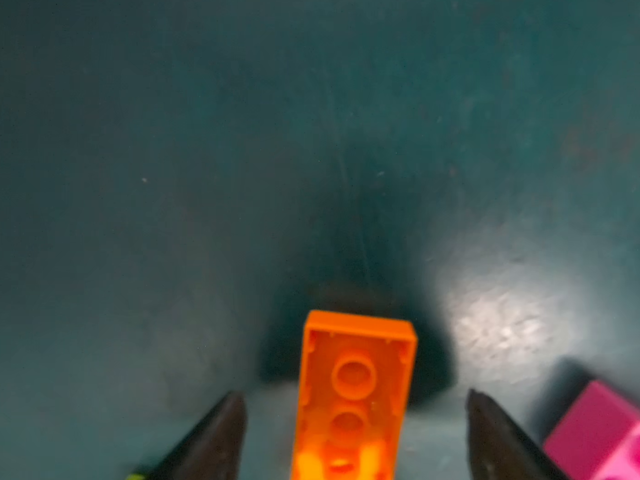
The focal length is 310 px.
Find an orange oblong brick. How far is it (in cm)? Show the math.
Pixel: (352, 415)
Edges: (297, 415), (401, 425)
Span in the image = √((401 − 297)² + (425 − 415)²) = 104 px
Physical span ≈ 3.0 cm
Distance from the camera = focal length × physical span ÷ span in the image = 310 × 3.0 ÷ 104 = 8.9 cm
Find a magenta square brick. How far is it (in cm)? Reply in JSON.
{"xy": [626, 452], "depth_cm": 8.7}
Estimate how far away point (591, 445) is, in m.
0.092
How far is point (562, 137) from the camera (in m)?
0.087
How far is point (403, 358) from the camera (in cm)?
8.5
